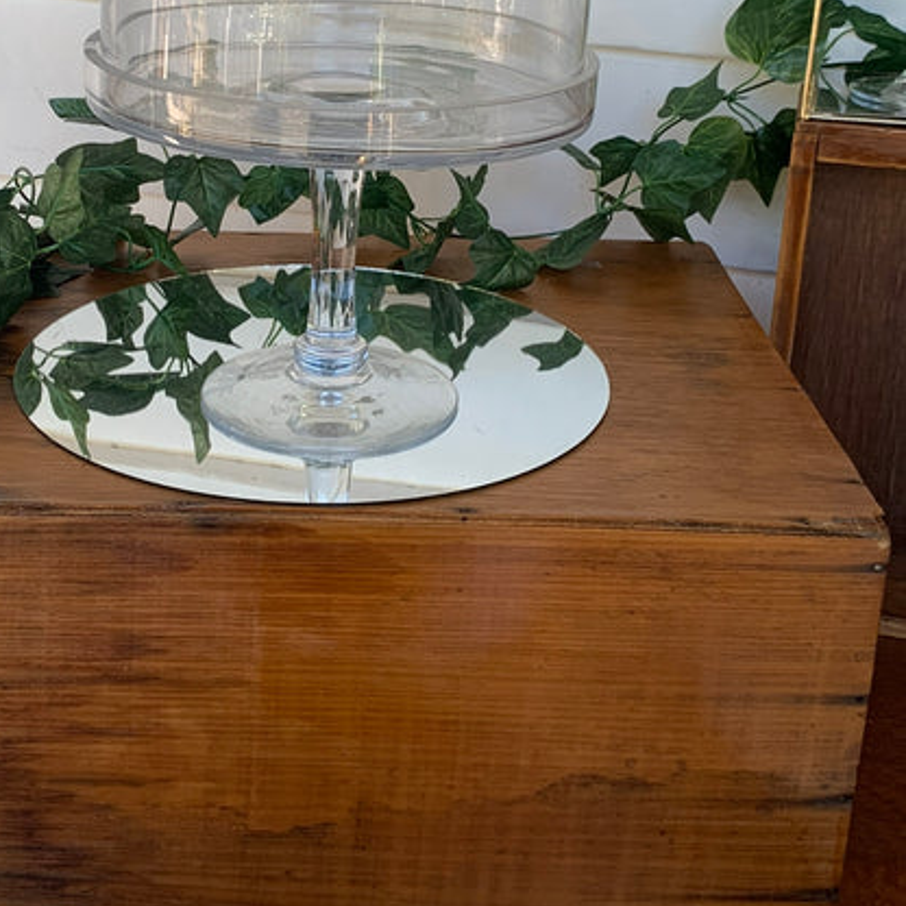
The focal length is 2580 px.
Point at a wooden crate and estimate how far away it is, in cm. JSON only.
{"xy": [327, 656], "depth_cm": 123.6}
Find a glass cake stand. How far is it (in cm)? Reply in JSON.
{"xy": [340, 49], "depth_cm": 128.6}
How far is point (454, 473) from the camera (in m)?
1.261
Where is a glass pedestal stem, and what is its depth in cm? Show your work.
Location: (334, 288)
Opposite edges: (327, 388), (338, 170)
Size in the image = √((338 - 327)² + (388 - 170)²) = 218 px
Actual size ≈ 11.4 cm
Depth = focal length · actual size / size in the image = 2580 · 11.4 / 218 = 134.9 cm
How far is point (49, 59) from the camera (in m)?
1.762
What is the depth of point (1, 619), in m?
1.232
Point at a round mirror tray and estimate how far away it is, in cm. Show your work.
Location: (229, 314)
Opposite edges: (16, 380), (604, 388)
Size in the image = √((604 - 16)² + (388 - 380)²) = 588 px
Actual size ≈ 31.3 cm
Depth = focal length · actual size / size in the image = 2580 · 31.3 / 588 = 137.3 cm
